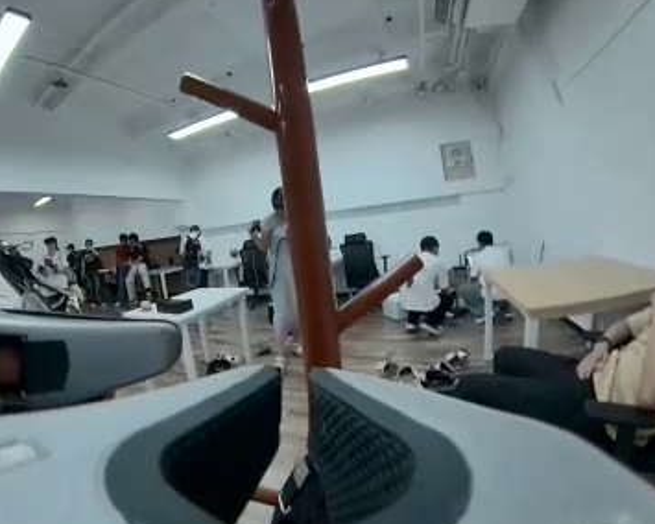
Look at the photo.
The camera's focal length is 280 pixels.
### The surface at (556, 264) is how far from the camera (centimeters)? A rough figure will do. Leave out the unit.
188

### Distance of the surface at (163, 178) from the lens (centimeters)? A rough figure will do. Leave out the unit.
451

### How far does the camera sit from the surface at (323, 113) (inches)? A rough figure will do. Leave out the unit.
164

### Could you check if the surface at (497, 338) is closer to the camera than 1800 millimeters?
no

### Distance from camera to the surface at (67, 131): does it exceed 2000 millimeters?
yes

